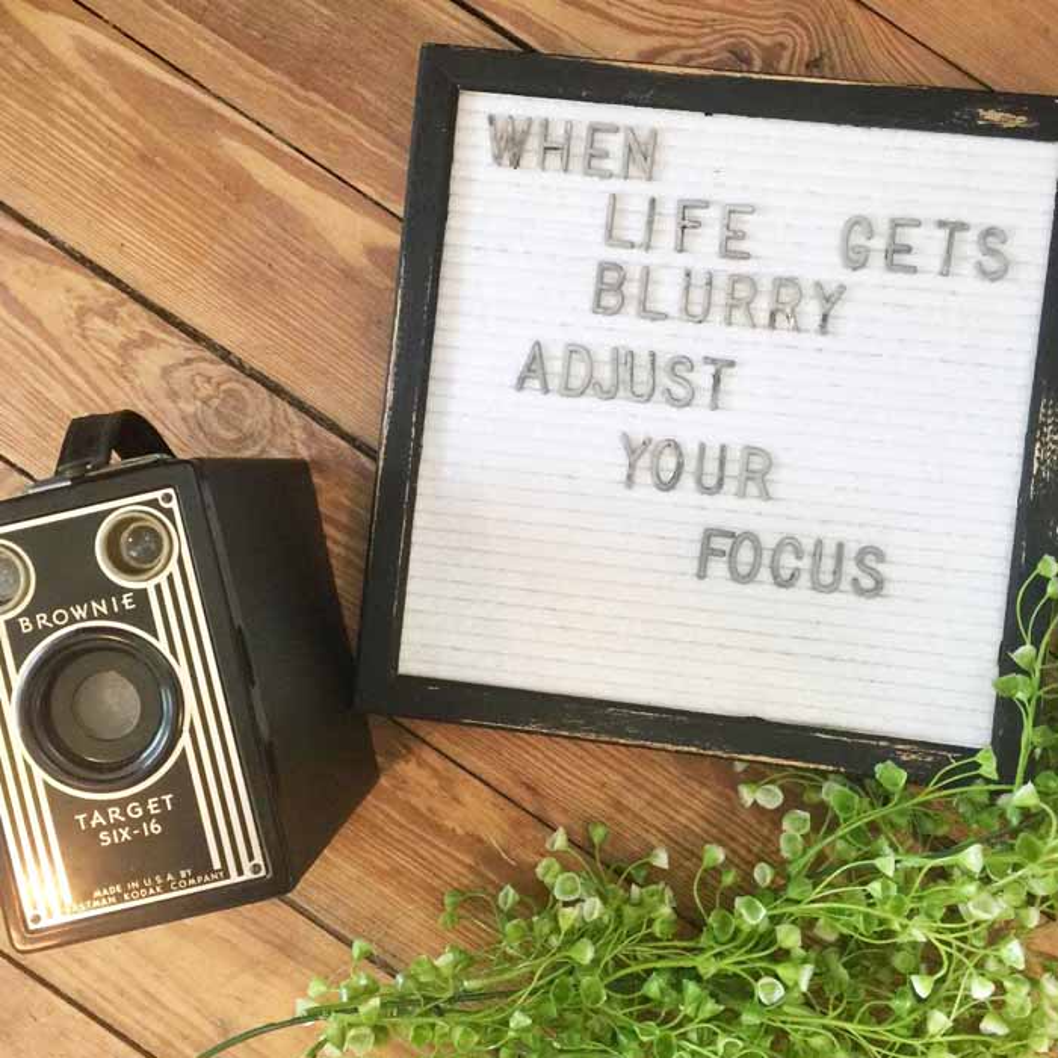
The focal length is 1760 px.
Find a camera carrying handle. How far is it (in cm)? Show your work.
Position in the image: (108, 442)
Opposite edges: (59, 454), (156, 431)
Span in pixels = √((156 − 59)² + (454 − 431)²) = 100 px
Real span ≈ 3.2 cm
Depth = focal length × real span / span in pixels = 1760 × 3.2 / 100 = 56.3 cm
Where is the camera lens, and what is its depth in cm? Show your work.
Position in the image: (100, 708)
Opposite edges: (23, 732), (179, 683)
Span in pixels = √((179 − 23)² + (732 − 683)²) = 164 px
Real span ≈ 5.0 cm
Depth = focal length × real span / span in pixels = 1760 × 5.0 / 164 = 53.7 cm
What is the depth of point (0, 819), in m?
0.54
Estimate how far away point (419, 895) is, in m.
0.67
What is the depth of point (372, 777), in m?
0.66
